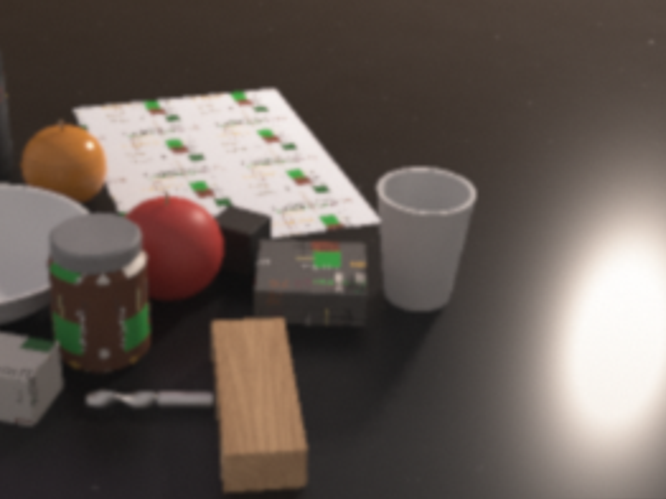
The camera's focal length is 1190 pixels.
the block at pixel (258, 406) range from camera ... 75 centimeters
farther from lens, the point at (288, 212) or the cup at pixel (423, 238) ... the point at (288, 212)
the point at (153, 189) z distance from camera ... 106 centimeters
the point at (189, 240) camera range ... 87 centimeters
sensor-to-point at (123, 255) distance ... 78 centimeters
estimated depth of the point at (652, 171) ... 113 centimeters
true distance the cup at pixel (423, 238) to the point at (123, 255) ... 22 centimeters
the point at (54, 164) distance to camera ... 99 centimeters
